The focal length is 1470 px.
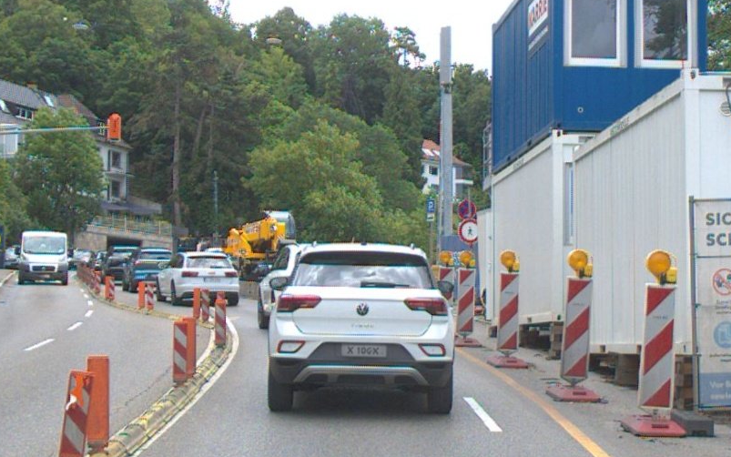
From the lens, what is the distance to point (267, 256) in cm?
5423

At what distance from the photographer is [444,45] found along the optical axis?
5159 centimetres

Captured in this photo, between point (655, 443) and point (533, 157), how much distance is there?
12111 millimetres

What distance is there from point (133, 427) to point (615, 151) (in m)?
8.67

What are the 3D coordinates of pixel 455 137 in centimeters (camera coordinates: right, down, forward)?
(320, -304, 5195)

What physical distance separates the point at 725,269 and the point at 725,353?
72cm

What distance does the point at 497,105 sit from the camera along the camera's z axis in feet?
93.3

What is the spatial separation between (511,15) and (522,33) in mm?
1188

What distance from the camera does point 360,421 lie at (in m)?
13.3

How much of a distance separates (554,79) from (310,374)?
424 inches

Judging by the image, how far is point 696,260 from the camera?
14880 millimetres

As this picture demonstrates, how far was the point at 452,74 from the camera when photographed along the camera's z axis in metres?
51.7

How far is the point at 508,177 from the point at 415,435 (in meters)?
15.1

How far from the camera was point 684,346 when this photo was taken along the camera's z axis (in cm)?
1286

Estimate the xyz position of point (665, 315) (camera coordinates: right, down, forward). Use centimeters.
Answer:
(263, 73, 1285)

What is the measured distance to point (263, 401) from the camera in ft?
48.8

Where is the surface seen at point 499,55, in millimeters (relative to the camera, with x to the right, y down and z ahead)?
(2568, -3169, 28159)

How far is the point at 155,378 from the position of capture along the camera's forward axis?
17.7 metres
